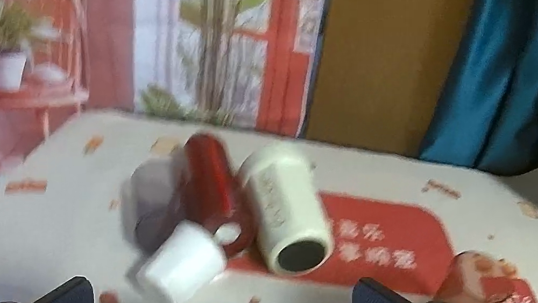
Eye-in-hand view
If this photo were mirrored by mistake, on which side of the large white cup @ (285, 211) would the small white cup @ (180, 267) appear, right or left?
right

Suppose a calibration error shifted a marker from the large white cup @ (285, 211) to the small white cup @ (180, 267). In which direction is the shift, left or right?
left

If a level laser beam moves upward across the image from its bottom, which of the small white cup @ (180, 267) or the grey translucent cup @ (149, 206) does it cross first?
the small white cup

